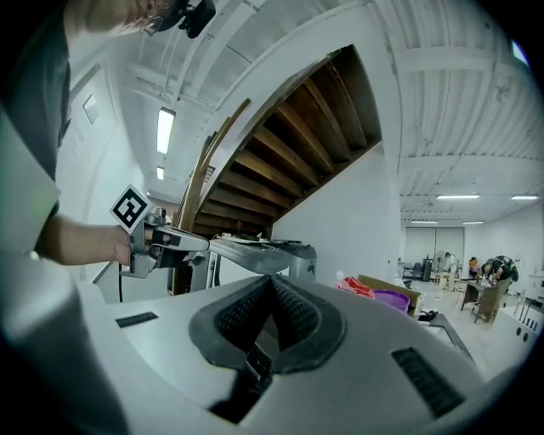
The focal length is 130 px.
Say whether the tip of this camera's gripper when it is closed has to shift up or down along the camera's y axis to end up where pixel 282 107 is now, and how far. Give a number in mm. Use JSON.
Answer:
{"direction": "up", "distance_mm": 861}

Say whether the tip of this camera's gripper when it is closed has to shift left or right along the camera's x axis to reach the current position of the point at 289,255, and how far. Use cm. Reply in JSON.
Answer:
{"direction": "right", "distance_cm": 15.9}

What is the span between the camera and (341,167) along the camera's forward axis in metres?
1.520

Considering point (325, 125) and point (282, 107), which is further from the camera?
point (325, 125)

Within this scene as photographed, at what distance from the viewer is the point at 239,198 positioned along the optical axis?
5.197ft

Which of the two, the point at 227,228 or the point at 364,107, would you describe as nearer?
the point at 364,107

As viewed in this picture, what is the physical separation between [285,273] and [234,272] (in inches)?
14.05

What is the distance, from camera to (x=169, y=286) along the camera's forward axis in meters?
1.380

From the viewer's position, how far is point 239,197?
1583 millimetres

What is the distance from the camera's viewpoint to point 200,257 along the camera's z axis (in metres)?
0.811

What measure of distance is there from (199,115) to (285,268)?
5.833 ft

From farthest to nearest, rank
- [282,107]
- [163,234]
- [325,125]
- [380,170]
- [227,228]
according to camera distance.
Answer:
[227,228]
[380,170]
[325,125]
[282,107]
[163,234]

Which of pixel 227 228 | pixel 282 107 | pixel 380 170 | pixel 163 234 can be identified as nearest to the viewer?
pixel 163 234

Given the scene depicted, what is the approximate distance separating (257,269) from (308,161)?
1.291 meters

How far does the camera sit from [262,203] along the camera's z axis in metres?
1.839

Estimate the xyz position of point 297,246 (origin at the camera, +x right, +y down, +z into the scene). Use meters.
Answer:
(0.242, 0.341, 1.296)

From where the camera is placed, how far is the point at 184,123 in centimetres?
121.0

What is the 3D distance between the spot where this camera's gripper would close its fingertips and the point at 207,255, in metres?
0.812

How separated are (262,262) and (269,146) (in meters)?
0.922

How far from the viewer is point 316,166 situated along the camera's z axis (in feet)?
4.890

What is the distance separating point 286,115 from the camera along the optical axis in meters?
0.844

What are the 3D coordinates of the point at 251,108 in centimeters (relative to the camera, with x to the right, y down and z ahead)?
(-22.2, -104.3, 104.7)

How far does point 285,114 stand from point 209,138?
116.4 centimetres

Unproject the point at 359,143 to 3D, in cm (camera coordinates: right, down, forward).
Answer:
(102.6, -85.3, 126.3)

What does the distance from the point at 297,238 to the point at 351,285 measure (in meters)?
1.477

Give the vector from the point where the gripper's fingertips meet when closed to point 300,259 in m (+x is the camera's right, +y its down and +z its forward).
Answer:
(0.267, 0.391, 1.089)

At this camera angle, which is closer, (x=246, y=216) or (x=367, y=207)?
(x=367, y=207)
